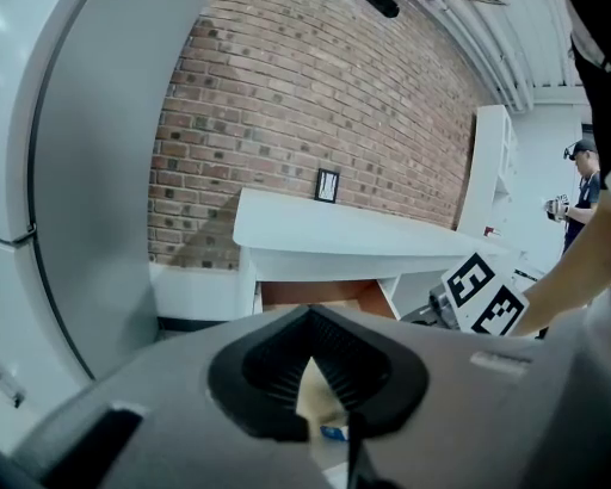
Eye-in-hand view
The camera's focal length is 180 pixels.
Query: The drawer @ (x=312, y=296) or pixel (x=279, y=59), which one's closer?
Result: the drawer @ (x=312, y=296)
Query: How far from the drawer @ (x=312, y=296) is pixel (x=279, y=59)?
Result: around 36.3 inches
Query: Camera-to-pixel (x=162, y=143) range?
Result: around 20.5 inches
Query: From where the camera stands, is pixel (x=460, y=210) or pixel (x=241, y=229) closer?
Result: pixel (x=241, y=229)
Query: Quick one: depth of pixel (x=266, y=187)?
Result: around 29.0 inches
